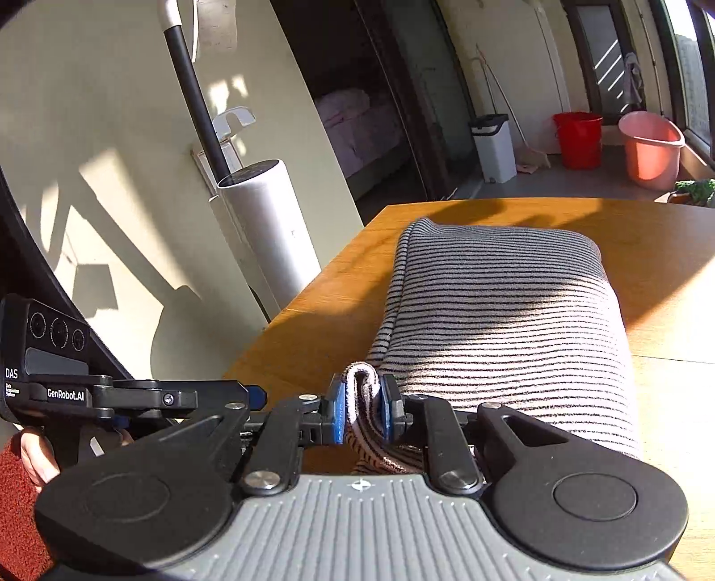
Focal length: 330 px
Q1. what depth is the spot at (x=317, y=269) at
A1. 552 mm.

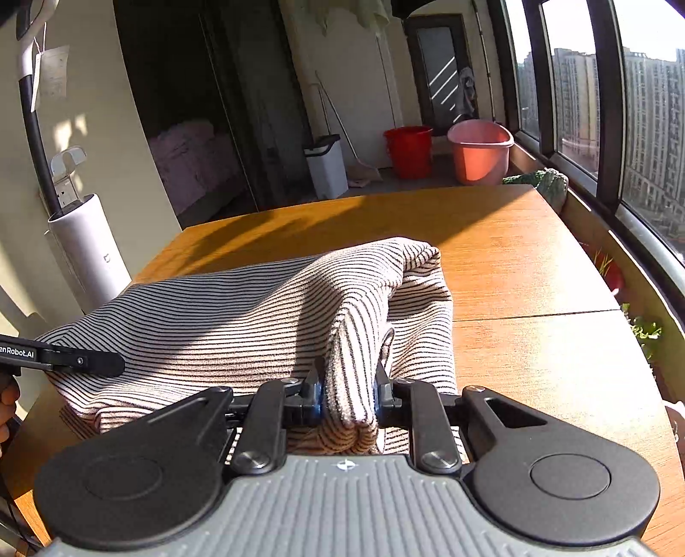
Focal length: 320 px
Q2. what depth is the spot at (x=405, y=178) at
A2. 2033 mm.

